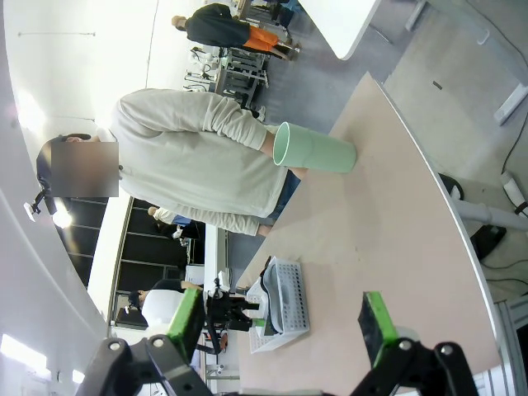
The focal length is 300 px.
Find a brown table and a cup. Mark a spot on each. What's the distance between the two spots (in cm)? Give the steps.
Brown table: at (388, 232), depth ≈ 47.6 cm
Cup: at (318, 153), depth ≈ 56.3 cm
Difference across the image ≈ 18.2 cm
Depth difference = 56.3 − 47.6 = 8.7 cm
Distance = √(difference across the image² + depth difference²) = √(18.2² + 8.7²) = 20.2 cm
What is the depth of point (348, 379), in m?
0.499
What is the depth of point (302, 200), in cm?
83.0
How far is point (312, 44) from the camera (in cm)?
316.9
